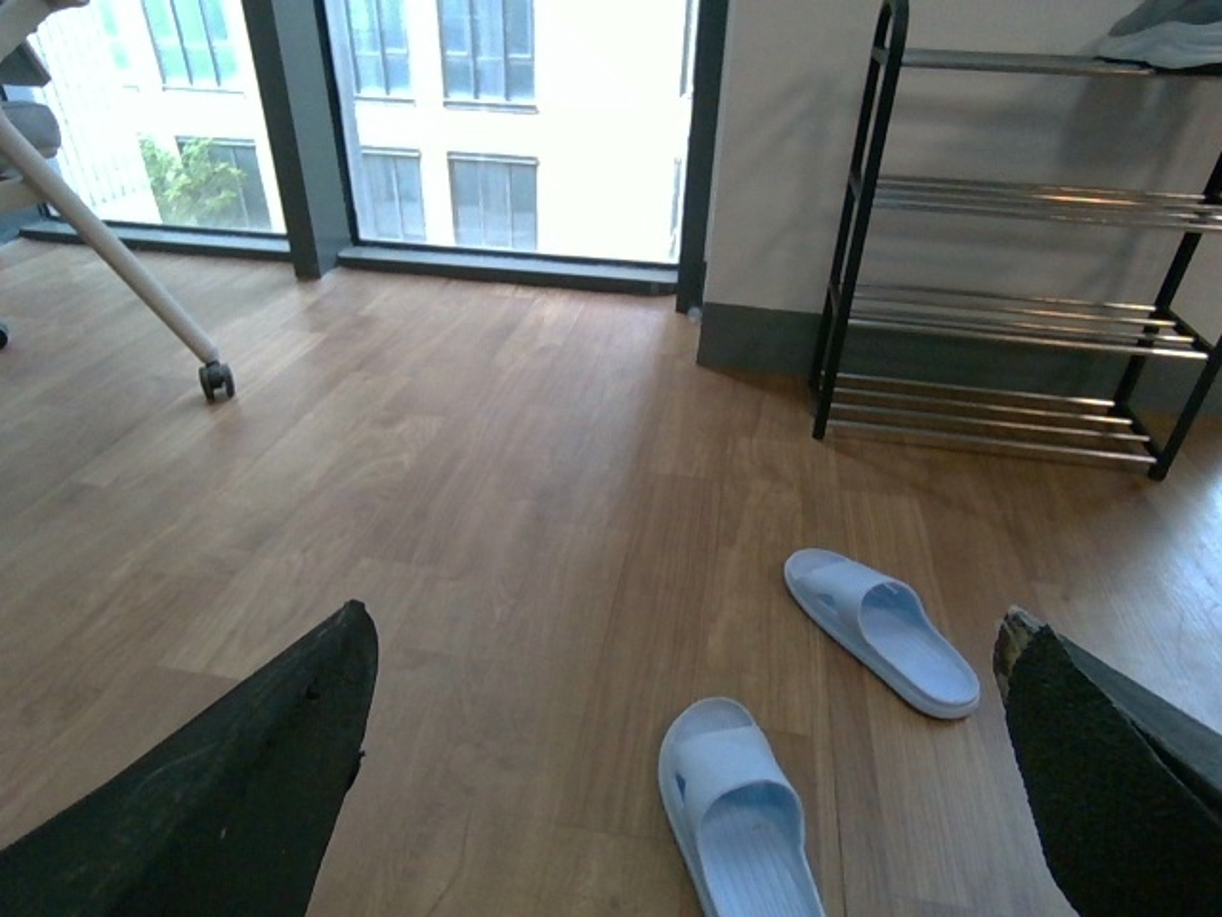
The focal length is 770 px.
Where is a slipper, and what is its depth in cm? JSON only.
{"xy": [732, 803], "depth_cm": 60.5}
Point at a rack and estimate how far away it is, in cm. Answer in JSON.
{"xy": [1028, 421], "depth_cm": 119.0}
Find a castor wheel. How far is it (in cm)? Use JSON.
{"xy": [214, 373], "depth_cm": 122.3}
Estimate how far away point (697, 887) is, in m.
0.563
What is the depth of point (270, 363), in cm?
134.4
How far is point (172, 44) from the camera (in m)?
1.767
